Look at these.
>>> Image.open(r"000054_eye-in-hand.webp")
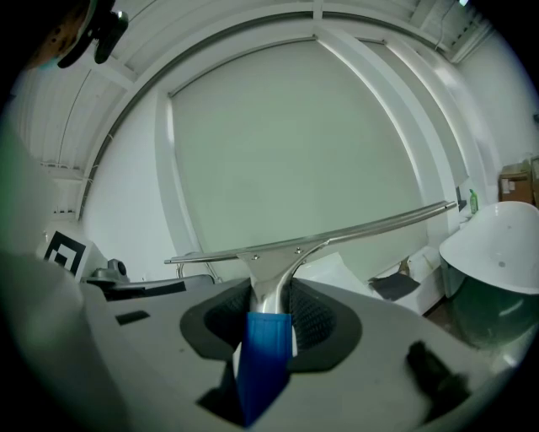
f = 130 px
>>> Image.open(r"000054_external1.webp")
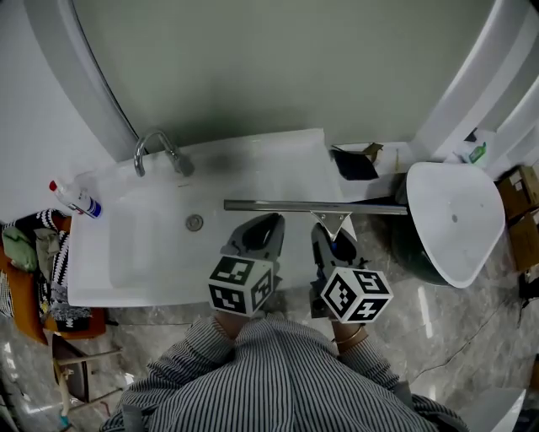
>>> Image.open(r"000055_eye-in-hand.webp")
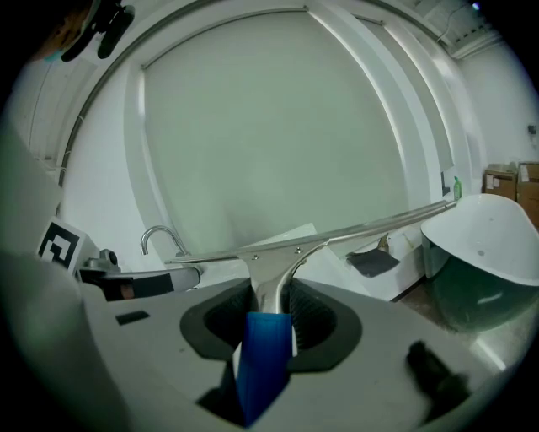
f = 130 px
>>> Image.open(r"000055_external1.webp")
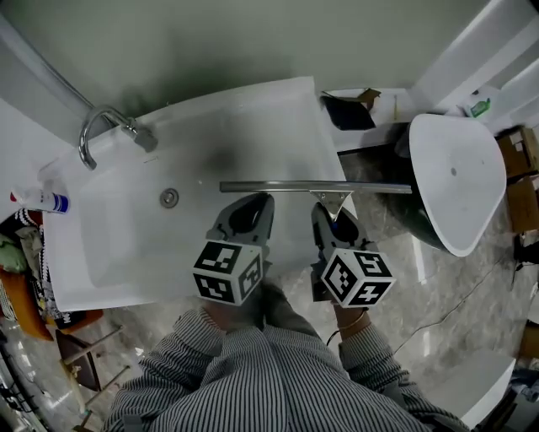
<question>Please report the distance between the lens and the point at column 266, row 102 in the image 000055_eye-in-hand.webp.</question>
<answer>57 cm</answer>
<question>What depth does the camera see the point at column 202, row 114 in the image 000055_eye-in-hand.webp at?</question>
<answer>58 cm</answer>
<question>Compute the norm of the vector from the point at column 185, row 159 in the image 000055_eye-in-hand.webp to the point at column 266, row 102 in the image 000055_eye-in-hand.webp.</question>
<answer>57 cm</answer>
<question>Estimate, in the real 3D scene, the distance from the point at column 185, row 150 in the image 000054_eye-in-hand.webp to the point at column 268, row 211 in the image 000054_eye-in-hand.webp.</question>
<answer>80 cm</answer>
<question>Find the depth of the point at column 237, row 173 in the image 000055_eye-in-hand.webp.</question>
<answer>65 cm</answer>
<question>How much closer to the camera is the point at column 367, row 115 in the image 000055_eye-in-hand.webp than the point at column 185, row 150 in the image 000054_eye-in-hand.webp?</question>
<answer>24 cm</answer>
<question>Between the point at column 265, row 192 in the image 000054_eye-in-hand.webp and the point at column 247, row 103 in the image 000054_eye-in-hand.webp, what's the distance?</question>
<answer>66 cm</answer>
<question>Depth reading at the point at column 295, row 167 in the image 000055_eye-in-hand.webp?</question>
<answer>64 cm</answer>
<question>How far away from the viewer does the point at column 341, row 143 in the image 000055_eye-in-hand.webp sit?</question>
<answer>61 cm</answer>
